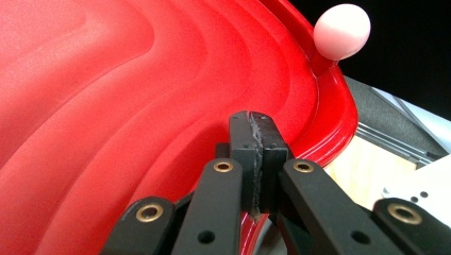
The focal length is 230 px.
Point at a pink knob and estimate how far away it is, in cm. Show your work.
Location: (341, 31)
Opposite edges: (323, 13), (359, 49)
Size in pixels = sqrt((359 - 323)^2 + (49 - 13)^2) = 51 px
Actual size: about 3.1 cm
Distance from the camera = focal length * actual size / size in pixels = 230 * 3.1 / 51 = 14.0 cm
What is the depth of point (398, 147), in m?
1.186
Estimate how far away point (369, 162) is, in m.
0.485
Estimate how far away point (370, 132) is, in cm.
122.6
